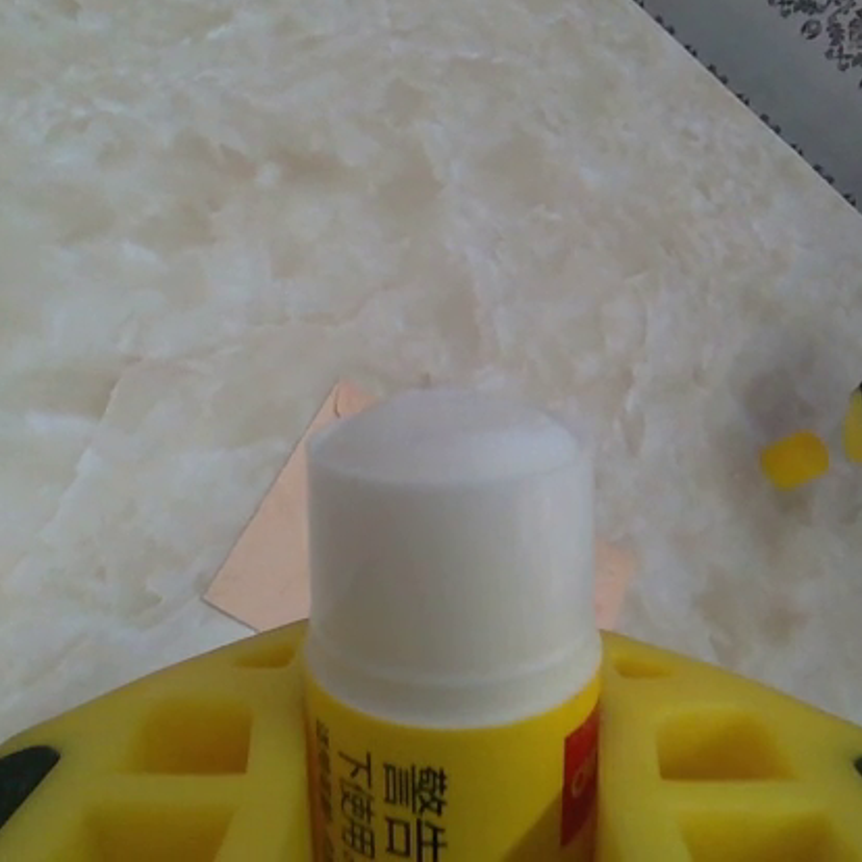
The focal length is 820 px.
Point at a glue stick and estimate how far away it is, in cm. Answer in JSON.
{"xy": [450, 642], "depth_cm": 5.8}
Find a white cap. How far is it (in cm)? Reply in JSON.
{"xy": [450, 496], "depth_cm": 5.6}
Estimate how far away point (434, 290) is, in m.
0.412
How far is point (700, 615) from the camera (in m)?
0.387
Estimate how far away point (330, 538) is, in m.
0.061
